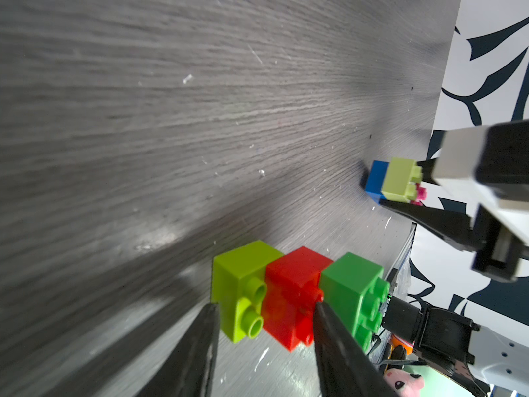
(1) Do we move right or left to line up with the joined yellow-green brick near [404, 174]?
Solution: Looks like right.
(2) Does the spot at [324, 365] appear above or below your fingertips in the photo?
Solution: The spot at [324, 365] appears below the fingertips in the photo.
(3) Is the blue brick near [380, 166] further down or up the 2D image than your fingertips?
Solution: The blue brick near [380, 166] is further up in the 2D image.
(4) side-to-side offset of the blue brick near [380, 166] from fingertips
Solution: Something like 12.0cm right.
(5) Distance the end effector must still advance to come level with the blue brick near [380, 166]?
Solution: About 14.8cm, forward only.
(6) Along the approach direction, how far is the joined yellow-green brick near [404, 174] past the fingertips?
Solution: Roughly 12.2cm.
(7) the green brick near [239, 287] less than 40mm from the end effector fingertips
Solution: Yes.
